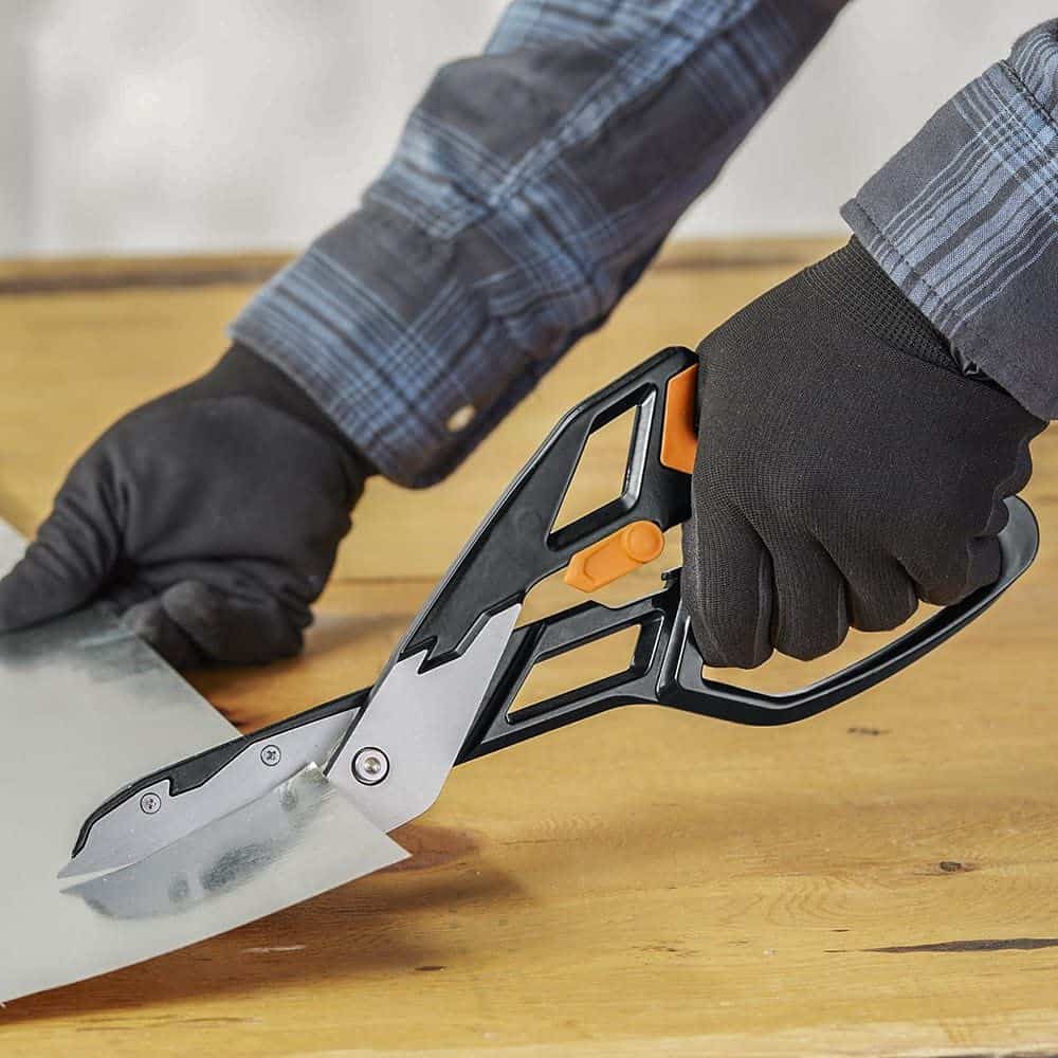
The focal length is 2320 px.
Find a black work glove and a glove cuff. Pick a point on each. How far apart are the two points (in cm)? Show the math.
Black work glove: at (841, 468), depth ~ 67.2 cm
Glove cuff: at (280, 399), depth ~ 91.3 cm
Offset in the image plane ~ 19.1 cm
Depth offset = 91.3 - 67.2 = 24.1 cm
Straight-line distance = sqrt(offset in the image plane**2 + depth offset**2) = sqrt(19.1**2 + 24.1**2) = 30.8 cm
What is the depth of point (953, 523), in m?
0.683
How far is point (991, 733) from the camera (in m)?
0.807
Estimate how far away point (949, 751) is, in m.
0.794
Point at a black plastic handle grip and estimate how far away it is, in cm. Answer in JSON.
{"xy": [685, 663], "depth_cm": 71.3}
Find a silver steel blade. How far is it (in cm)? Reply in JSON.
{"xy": [202, 801], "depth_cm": 68.5}
